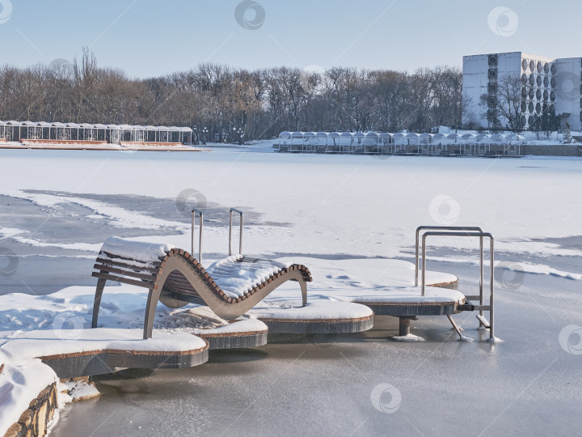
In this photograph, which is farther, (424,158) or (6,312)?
(424,158)

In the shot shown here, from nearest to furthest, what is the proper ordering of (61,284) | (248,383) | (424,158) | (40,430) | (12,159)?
(40,430)
(248,383)
(61,284)
(12,159)
(424,158)

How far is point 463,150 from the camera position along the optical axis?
74834 mm

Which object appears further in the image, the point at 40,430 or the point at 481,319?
the point at 481,319

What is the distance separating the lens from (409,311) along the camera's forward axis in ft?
25.4

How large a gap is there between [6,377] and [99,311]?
8.30 ft

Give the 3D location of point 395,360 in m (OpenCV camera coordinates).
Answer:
(0.92, 1.24, 6.87)

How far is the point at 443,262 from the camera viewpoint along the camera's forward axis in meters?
11.9

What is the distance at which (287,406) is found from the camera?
5603 mm

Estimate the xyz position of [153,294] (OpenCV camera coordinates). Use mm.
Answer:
(-1100, 610, 6302)

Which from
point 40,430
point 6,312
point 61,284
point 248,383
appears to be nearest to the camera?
point 40,430

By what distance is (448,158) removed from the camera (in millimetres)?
66503

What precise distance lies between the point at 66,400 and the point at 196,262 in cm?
162

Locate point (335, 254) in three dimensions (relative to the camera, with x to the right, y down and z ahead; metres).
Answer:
(0.71, 0.57, 12.48)

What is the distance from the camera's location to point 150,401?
5.68 meters

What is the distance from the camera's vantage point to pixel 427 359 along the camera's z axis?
688 centimetres

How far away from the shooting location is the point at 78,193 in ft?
77.5

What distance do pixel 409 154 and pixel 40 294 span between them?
2700 inches

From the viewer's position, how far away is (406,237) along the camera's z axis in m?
14.8

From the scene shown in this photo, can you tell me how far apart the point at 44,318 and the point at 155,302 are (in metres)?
1.53

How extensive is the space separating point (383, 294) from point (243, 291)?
5.45ft

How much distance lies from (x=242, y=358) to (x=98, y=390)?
56.7 inches

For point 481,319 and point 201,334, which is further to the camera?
point 481,319
